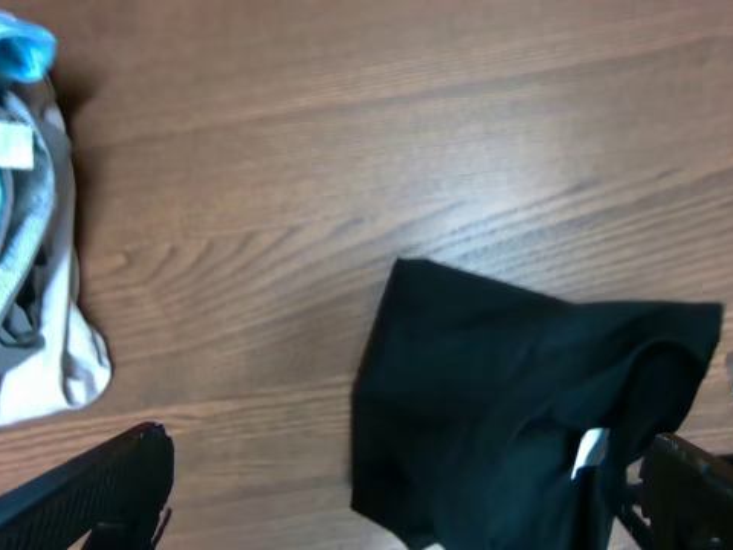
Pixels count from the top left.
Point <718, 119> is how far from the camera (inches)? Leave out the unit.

15

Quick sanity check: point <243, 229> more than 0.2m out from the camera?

Yes

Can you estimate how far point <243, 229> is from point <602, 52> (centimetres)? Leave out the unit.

32

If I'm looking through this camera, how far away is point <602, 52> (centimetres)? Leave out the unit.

38

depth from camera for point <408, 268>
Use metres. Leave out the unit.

0.38

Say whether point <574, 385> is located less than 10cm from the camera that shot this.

No

